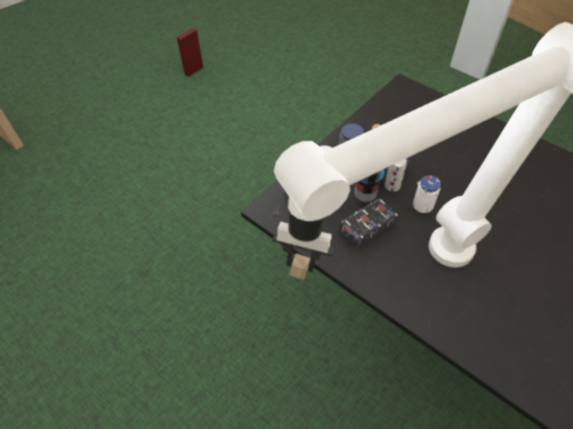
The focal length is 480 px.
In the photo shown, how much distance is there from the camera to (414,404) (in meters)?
1.868

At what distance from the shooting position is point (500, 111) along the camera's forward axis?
0.984 m

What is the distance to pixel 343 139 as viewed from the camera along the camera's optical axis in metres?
1.720

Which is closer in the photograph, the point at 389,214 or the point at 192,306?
the point at 389,214

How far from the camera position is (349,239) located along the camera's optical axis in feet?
5.070

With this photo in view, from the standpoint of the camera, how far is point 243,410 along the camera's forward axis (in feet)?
6.112

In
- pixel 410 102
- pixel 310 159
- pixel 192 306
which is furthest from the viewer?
pixel 192 306

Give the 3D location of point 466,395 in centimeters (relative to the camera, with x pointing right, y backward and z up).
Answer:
(70.3, -188.6, -70.7)

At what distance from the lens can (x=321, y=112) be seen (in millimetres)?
2905

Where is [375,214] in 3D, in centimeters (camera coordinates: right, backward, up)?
(28.8, -156.4, 0.1)

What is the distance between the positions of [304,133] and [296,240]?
72.09 inches

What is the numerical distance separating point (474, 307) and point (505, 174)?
0.411 m

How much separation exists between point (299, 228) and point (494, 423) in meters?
1.364

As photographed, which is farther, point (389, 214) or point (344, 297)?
point (344, 297)

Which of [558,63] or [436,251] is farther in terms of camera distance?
[436,251]

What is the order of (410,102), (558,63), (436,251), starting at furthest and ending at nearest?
1. (410,102)
2. (436,251)
3. (558,63)

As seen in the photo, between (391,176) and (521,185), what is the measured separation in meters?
0.471

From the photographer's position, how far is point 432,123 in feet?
3.070

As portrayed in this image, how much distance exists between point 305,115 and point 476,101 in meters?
1.987

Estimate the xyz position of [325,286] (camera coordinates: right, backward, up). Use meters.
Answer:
(0.176, -2.186, -0.326)

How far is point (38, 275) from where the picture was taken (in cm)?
224.1

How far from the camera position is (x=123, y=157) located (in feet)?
8.845

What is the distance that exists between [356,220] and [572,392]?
0.742m
